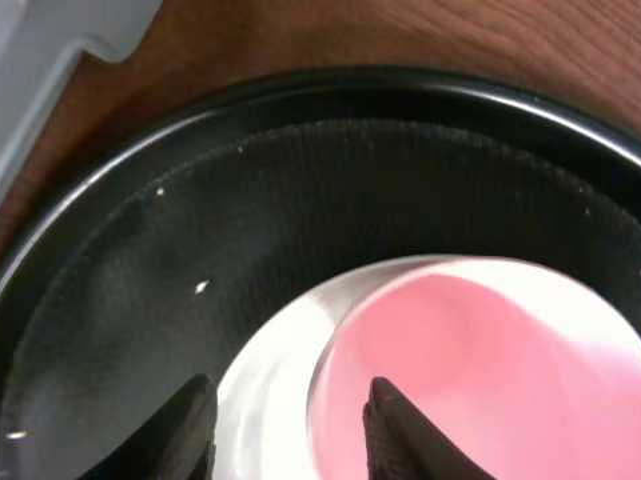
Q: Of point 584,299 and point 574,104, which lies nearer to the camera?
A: It's point 584,299.
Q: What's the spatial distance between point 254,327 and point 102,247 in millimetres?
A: Just about 76 mm.
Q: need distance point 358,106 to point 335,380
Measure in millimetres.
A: I'd say 113 mm.
